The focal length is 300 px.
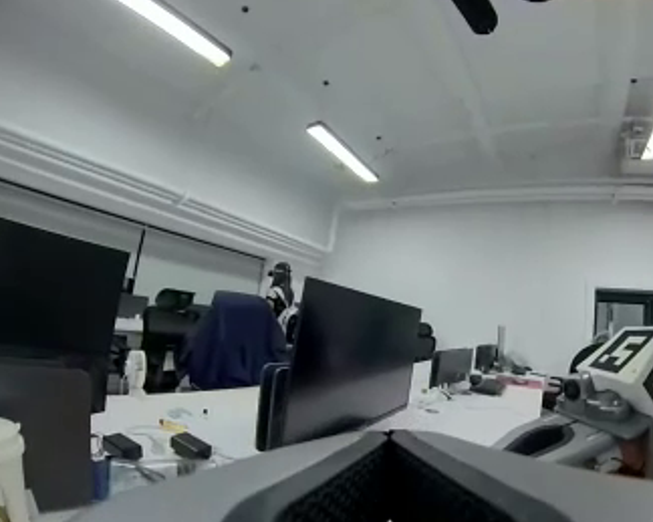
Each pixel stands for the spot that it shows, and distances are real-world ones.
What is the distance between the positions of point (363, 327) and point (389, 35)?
8.579 feet

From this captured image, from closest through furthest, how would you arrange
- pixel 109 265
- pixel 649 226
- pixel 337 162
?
pixel 109 265
pixel 649 226
pixel 337 162

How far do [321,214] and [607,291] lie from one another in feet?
13.606

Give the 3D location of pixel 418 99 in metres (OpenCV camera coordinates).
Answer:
(0.921, -1.740, 2.907)

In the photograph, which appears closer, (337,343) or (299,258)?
(337,343)

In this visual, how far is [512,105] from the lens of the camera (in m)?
2.571

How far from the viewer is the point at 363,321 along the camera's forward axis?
757 mm

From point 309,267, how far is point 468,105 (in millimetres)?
3303

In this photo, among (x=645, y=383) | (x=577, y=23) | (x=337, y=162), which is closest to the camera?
(x=645, y=383)

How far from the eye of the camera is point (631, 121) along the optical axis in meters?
1.979

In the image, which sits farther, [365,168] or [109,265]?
[365,168]

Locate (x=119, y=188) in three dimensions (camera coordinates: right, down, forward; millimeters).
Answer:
(-2085, -730, 2809)

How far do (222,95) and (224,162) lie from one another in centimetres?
80.2

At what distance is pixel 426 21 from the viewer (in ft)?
6.567

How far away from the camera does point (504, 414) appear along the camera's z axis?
123.2 centimetres

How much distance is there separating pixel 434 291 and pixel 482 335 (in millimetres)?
853

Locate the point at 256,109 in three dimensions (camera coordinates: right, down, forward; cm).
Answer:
(-86.7, -180.0, 345.9)

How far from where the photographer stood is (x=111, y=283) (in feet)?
1.965

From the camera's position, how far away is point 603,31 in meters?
1.423

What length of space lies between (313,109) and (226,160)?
1.242 m

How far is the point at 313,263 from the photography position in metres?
4.989

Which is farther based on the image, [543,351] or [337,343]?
[543,351]

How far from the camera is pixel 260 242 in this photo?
13.649 feet
